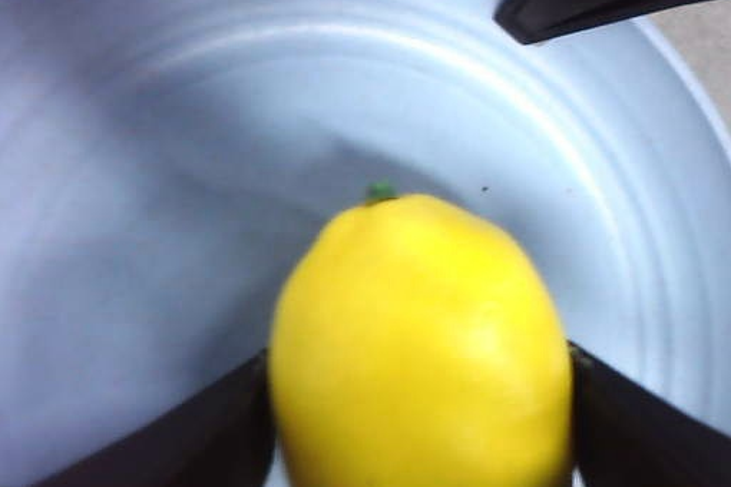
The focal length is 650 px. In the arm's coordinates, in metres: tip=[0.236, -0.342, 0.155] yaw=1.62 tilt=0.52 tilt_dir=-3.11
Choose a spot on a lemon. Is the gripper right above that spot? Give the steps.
Lemon: at (419, 383)
Going straight down, the gripper lands at: (421, 364)
Gap right in the picture ≈ -0.001 m
Gap up in the picture ≈ -0.001 m
Picture right, in the arm's axes = (cos(yaw), sin(yaw)) = (cos(1.62), sin(1.62)) = (-0.049, 0.999)
Picture up, in the arm's axes = (-sin(yaw), cos(yaw)) = (-0.999, -0.049)
Move = gap right × picture right + gap up × picture up = -0.001 × (-0.049, 0.999) + (-0.001) × (-0.999, -0.049) = (0.001, -0.001) m
Target = tip + move = (0.236, -0.342) + (0.001, -0.001) = (0.237, -0.343) m
Distance to move = √(0.001² + (-0.001)²) = 0.001 m
Lined up (within 0.02 m)? 0.001 < 0.02, so yes
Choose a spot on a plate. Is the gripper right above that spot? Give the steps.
Plate: at (155, 175)
Going straight down, the gripper lands at: (421, 364)
Gap right in the picture ≈ -0.066 m
Gap up in the picture ≈ 0.046 m
Picture right, in the arm's axes = (cos(yaw), sin(yaw)) = (cos(1.62), sin(1.62)) = (-0.049, 0.999)
Picture up, in the arm's axes = (-sin(yaw), cos(yaw)) = (-0.999, -0.049)
Move = gap right × picture right + gap up × picture up = -0.066 × (-0.049, 0.999) + 0.046 × (-0.999, -0.049) = (-0.043, -0.068) m
Target = tip + move = (0.236, -0.342) + (-0.043, -0.068) = (0.193, -0.410) m
Distance to move = √((-0.043)² + (-0.068)²) = 0.080 m
Lined up (within 0.02 m)? 0.080 ≥ 0.02, so no
